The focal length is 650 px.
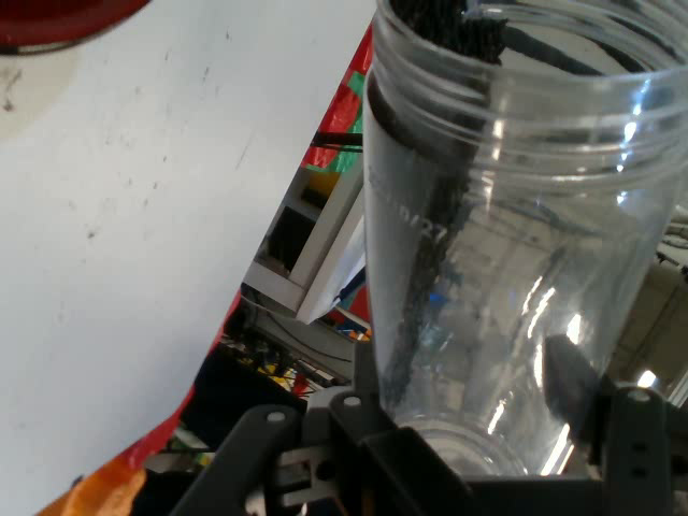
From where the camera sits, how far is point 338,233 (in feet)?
3.755

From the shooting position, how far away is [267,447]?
120mm

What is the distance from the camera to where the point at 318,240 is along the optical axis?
112.9 centimetres

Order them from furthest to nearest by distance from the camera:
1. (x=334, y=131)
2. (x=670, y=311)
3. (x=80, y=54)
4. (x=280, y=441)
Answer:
(x=670, y=311), (x=334, y=131), (x=80, y=54), (x=280, y=441)

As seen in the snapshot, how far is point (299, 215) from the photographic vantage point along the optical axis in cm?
222.2

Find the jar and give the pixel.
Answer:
[505,247]

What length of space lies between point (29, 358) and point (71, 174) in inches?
4.50

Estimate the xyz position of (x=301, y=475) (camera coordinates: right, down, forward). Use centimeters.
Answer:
(-0.8, 4.3, 12.9)

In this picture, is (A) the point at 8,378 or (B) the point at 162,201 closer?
(A) the point at 8,378

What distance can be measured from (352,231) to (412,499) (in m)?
1.046

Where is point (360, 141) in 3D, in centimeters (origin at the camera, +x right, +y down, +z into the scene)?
(2.0, -14.6, 81.0)

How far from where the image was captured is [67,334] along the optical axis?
383mm

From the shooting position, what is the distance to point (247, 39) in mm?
411

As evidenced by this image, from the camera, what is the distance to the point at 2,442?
0.375m

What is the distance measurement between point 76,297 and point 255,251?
30.9 centimetres

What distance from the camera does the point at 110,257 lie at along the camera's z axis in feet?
1.260

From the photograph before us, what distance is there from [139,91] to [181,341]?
0.315m

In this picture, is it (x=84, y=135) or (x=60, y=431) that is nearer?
(x=84, y=135)
